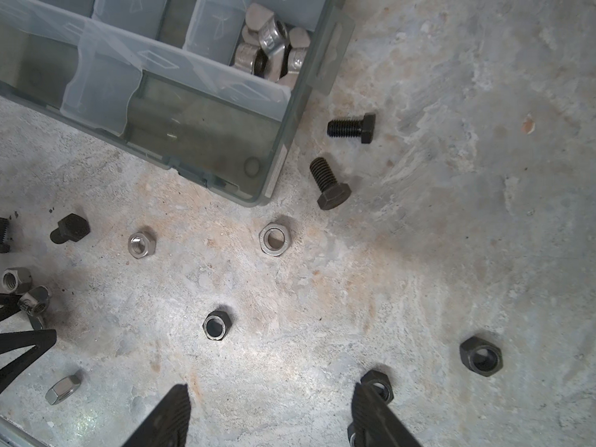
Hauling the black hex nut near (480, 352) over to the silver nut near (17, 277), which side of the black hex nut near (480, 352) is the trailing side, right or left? right
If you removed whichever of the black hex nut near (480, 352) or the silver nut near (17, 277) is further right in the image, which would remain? the silver nut
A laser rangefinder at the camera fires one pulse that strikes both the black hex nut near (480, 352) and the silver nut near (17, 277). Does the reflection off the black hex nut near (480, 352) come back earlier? yes
